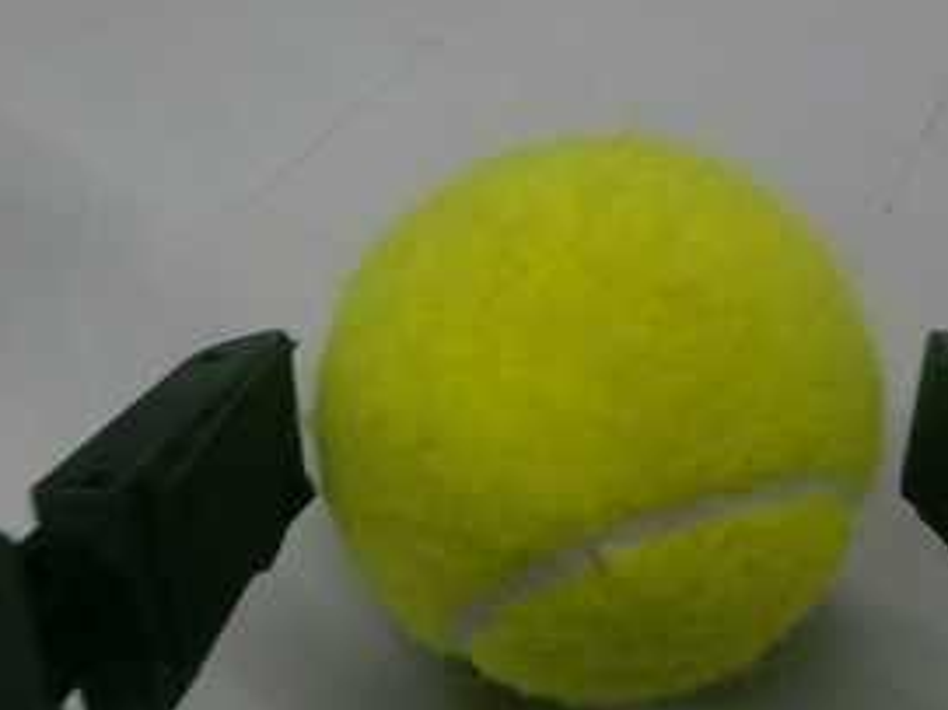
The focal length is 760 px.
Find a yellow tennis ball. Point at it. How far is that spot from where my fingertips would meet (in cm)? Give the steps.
Where the fingertips would meet: at (601, 397), depth ≈ 11.2 cm
Yellow tennis ball: at (596, 414), depth ≈ 6.9 cm
Ahead = object depth − fingertip depth = 6.9 − 11.2 = -4.3 cm
Right of the fingertips ≈ -0.4 cm
Down from the fingertips ≈ -0.1 cm
Total distance = √(ahead² + right² + down²) = √((-4.3)² + (-0.4)² + (-0.1)²) = 4.3 cm
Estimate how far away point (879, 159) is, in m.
0.172
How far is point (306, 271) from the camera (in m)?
0.158
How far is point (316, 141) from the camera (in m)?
0.181
